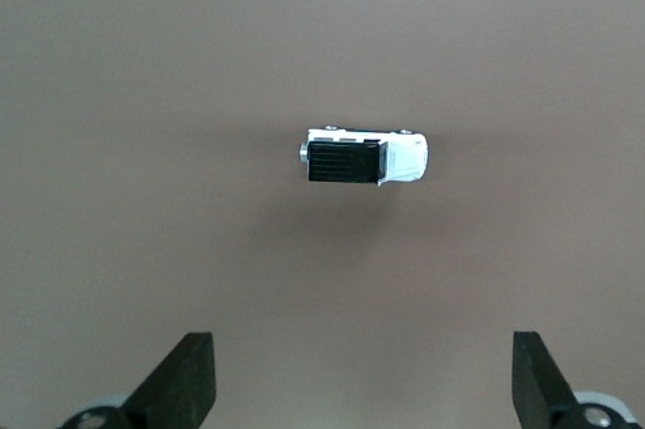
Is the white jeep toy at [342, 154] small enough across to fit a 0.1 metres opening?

yes

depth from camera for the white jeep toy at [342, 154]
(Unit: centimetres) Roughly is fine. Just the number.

50

